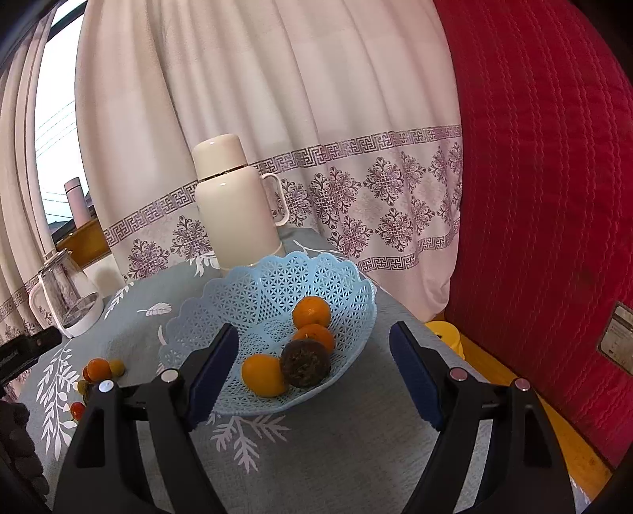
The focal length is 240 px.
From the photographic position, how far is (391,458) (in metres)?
0.112

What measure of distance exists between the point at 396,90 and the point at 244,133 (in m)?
0.493

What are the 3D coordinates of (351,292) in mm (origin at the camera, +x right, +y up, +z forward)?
(38, -32, 247)

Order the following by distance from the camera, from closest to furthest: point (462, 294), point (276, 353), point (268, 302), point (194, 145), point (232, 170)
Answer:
point (276, 353) < point (268, 302) < point (232, 170) < point (194, 145) < point (462, 294)

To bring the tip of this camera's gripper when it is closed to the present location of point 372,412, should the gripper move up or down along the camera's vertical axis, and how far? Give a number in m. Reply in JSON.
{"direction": "down", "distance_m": 0.075}

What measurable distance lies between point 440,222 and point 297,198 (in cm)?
53.0

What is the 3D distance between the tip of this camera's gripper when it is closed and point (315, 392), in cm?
4.5

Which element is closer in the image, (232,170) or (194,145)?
(232,170)

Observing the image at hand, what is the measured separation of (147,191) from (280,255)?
1.395 feet

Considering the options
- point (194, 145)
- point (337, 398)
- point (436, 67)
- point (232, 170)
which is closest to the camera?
point (337, 398)

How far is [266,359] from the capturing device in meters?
0.187

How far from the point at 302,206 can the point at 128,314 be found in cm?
52.4

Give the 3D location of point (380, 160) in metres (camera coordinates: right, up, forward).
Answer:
(0.193, 0.292, 0.648)

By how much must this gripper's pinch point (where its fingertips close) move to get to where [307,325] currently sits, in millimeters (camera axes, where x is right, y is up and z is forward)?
(-7, -22, 87)

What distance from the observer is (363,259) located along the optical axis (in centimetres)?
80.9

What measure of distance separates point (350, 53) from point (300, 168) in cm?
39.3

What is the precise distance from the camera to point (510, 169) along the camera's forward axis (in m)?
0.589

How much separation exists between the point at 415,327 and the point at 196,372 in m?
0.207

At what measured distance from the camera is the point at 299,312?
9.31 inches

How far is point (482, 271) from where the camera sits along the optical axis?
0.813 meters

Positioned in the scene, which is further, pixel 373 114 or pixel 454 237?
pixel 454 237

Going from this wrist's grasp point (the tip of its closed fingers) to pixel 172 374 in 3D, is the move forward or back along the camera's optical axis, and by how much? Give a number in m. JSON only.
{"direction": "back", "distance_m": 0.063}

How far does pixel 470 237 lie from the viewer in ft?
2.797

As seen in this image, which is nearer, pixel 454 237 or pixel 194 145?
pixel 194 145

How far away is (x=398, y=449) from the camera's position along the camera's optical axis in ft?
0.383

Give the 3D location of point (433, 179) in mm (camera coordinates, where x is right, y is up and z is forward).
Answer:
(410, 283, 739)

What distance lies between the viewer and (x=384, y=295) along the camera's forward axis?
11.21 inches
